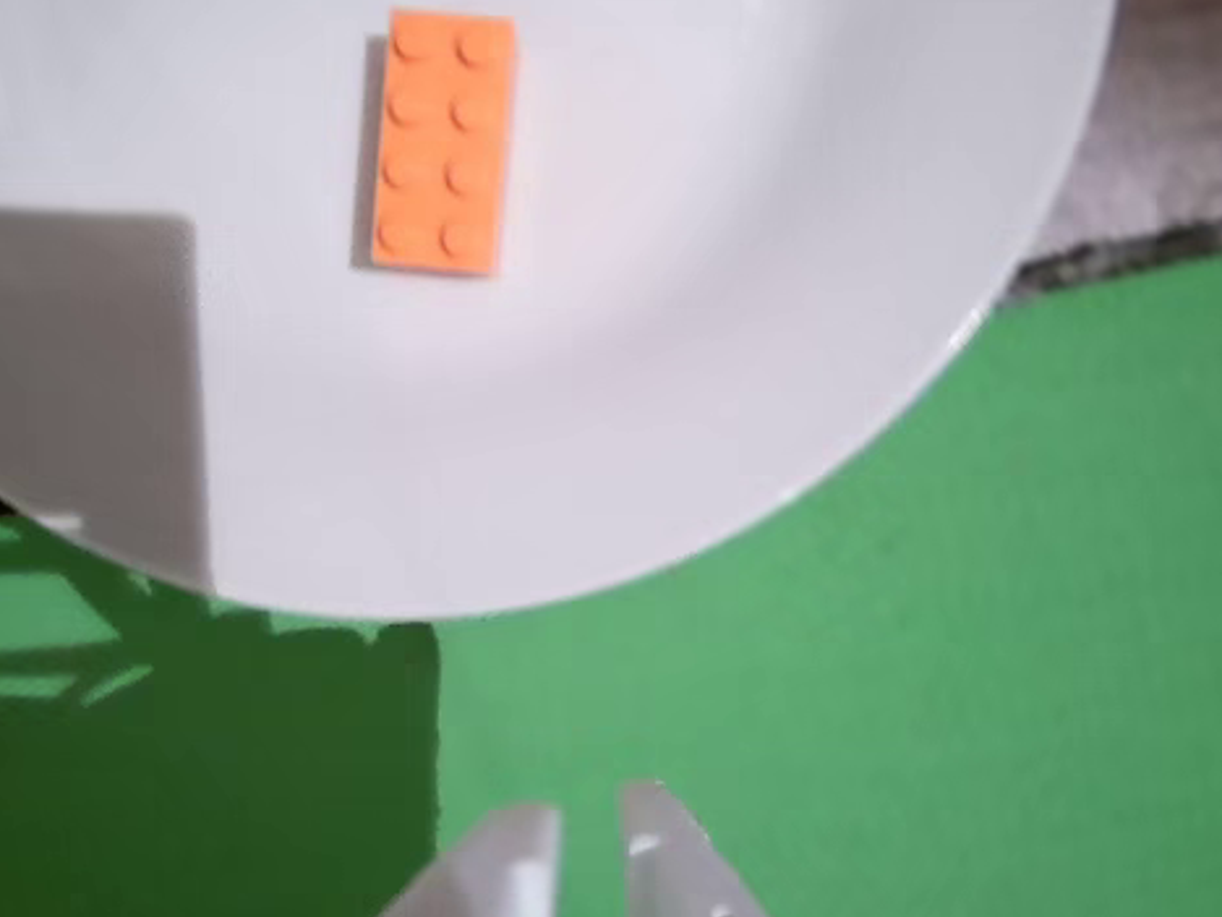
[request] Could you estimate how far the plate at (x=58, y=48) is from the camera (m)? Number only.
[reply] 0.144
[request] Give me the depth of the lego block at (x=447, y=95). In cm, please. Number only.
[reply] 13.2
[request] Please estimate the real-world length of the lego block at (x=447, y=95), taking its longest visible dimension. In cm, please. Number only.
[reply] 3.7
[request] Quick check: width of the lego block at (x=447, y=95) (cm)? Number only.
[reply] 1.8
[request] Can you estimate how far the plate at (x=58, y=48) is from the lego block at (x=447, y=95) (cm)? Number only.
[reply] 6.5
